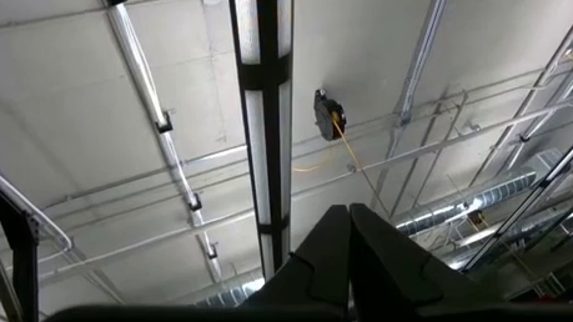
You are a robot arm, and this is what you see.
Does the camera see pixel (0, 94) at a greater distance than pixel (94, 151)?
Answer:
No.
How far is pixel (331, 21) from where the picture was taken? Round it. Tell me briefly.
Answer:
Pixel (331, 21) appears at a camera distance of 8 feet.
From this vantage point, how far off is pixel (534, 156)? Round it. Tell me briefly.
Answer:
Measured from the camera, pixel (534, 156) is 16 feet away.
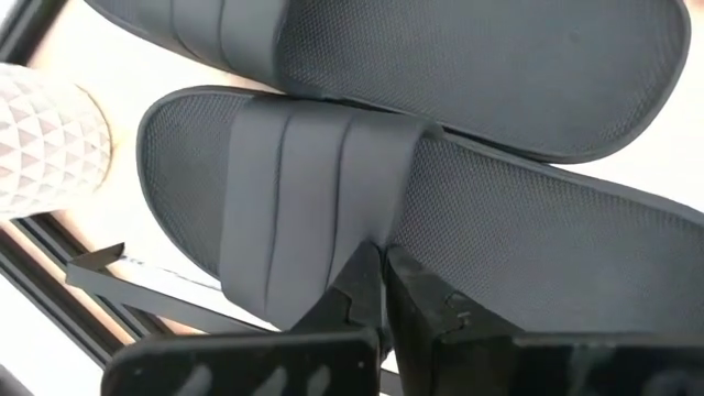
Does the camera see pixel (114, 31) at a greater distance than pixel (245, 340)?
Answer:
Yes.
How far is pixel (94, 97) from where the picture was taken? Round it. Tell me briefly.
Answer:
Pixel (94, 97) appears at a camera distance of 1 foot.
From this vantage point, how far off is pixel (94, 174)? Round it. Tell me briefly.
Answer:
Measured from the camera, pixel (94, 174) is 1 foot away.
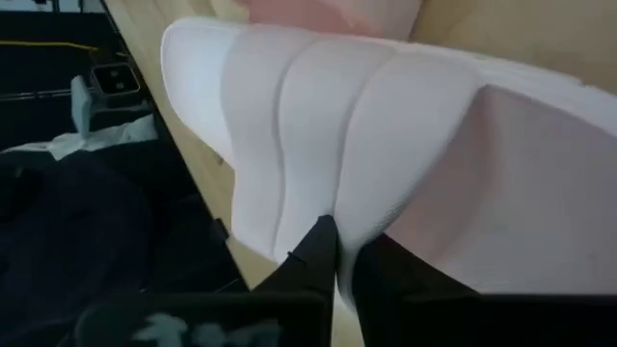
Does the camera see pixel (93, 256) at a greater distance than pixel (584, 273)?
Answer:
Yes.
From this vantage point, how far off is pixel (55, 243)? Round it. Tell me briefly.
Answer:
Measured from the camera, pixel (55, 243) is 2 feet away.
